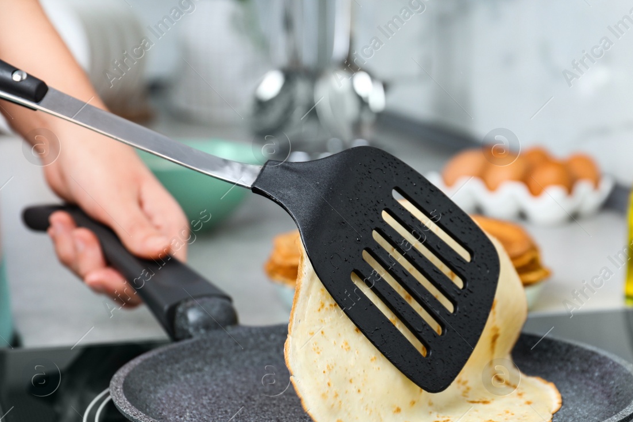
Find the real distance, not the image one, between the frying pan @ (271,417) and the egg holder tray @ (524,200). A rough figure will do. -> 22 inches
Guess how far the frying pan is from the lens. A rough figure will do. -> 27 inches
Which is closer to where the photo was taken from, the egg holder tray or the thin pancake @ (398,401)? -> The thin pancake
